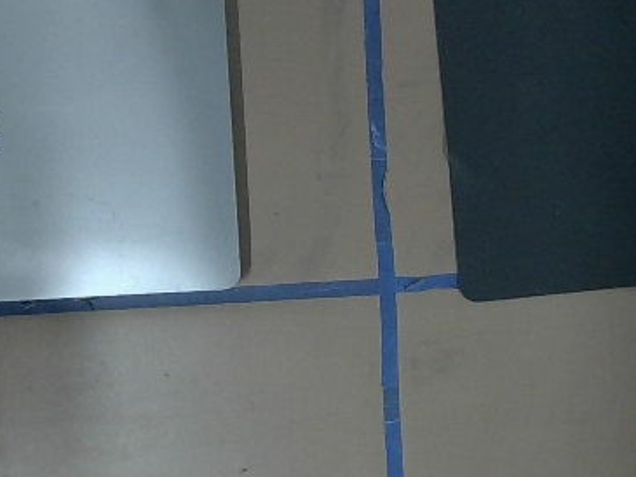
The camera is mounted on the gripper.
Question: Estimate the true distance between pixel 270,448 and pixel 107,437.
Answer: Looks like 0.102 m.

Question: what is distance of pixel 345,2 to the camera
Answer: Somewhere near 0.485 m.

Question: For this image, determine the depth of pixel 32,46.
Answer: About 0.483 m from the camera.

Question: From the camera, how far is pixel 556,75?
Answer: 0.482 m or so.

Question: distance from camera to pixel 290,127?
Answer: Maybe 0.488 m.

